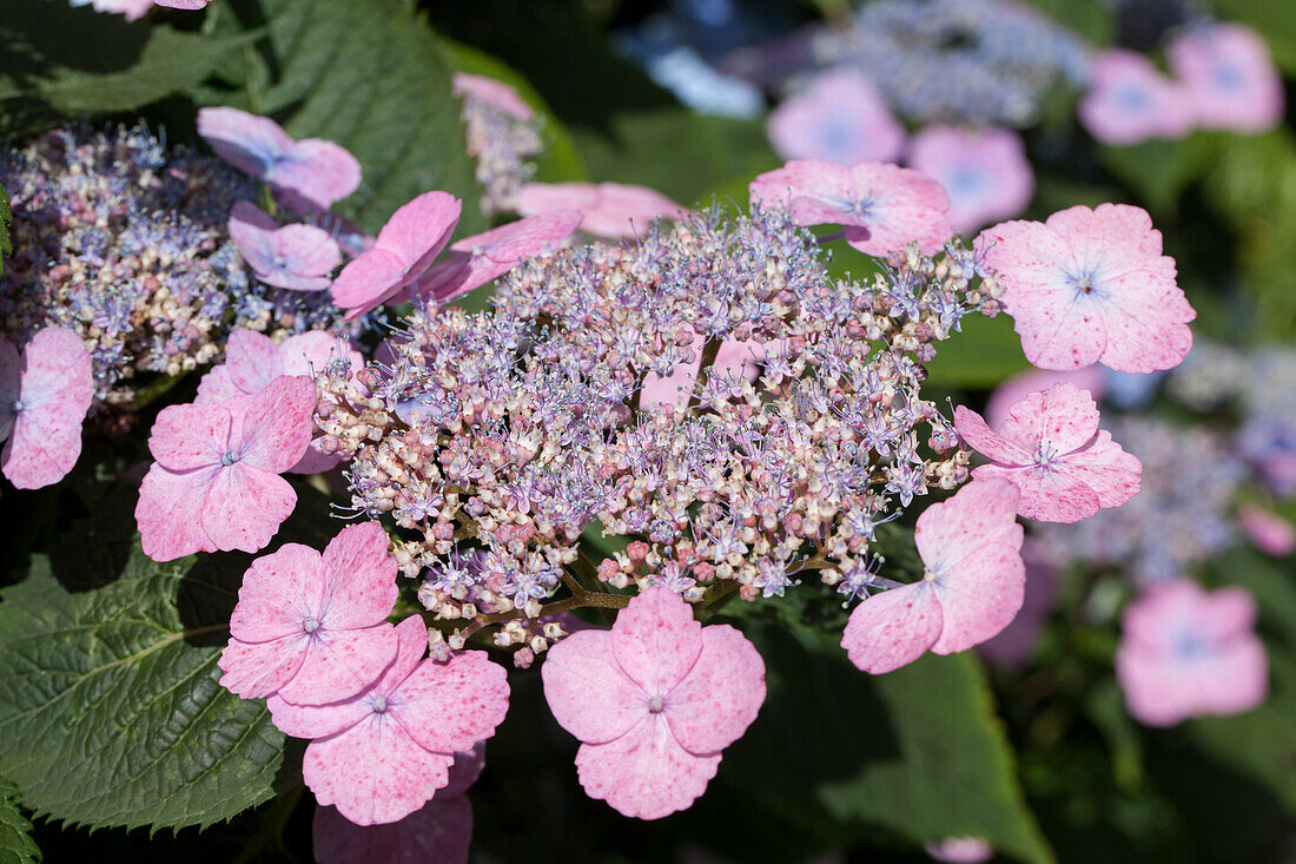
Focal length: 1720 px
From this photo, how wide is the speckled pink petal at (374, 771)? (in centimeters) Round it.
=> 2 cm.
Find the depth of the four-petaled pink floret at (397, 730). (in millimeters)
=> 241 mm.
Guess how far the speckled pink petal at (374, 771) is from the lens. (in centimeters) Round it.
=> 24 cm.
